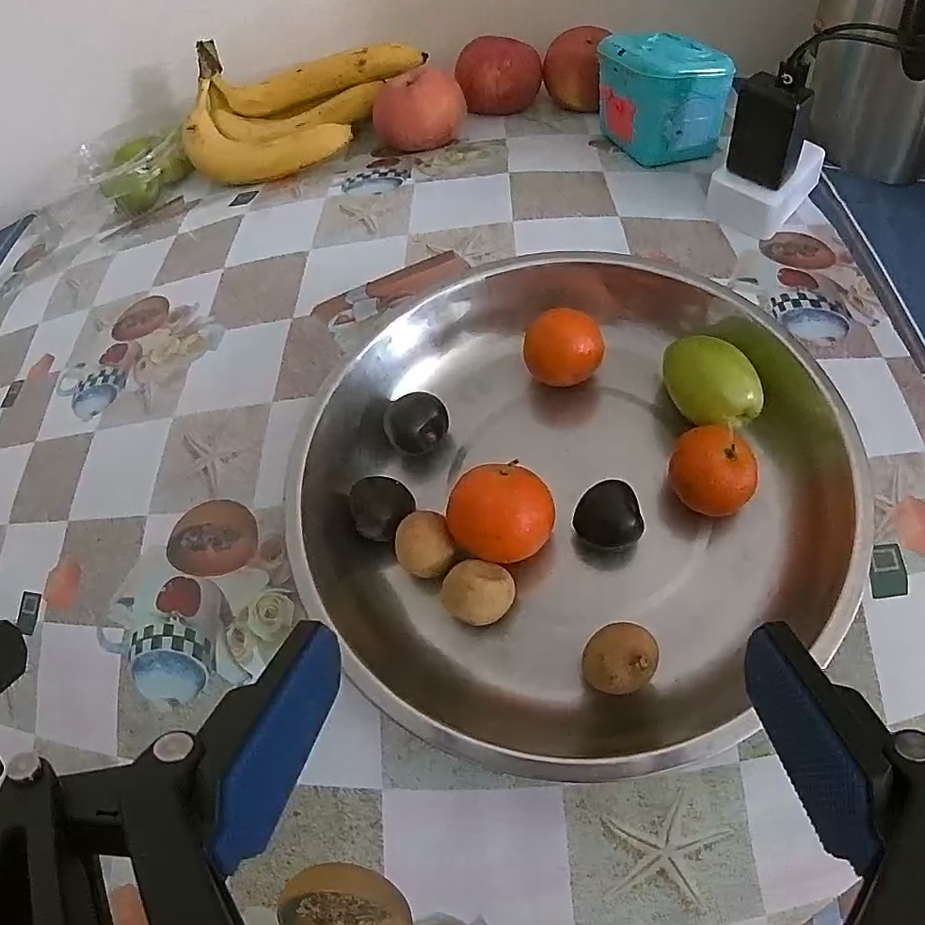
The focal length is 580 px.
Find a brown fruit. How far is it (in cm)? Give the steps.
Position in the image: (622, 656)
Opposite edges: (582, 658), (658, 658)
Apparent size = 658 - 582 = 76 px
Physical size ≈ 2.7 cm
Distance = focal length · physical size / apparent size = 580 · 2.7 / 76 = 20.6 cm
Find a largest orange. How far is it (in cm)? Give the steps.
Position in the image: (502, 511)
Opposite edges: (446, 513), (554, 513)
Apparent size = 554 - 446 = 108 px
Physical size ≈ 4.0 cm
Distance = focal length · physical size / apparent size = 580 · 4.0 / 108 = 21.5 cm
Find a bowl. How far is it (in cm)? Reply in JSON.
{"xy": [502, 694], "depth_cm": 20.1}
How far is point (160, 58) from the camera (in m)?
0.375
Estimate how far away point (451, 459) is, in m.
0.256
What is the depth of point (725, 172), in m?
0.323
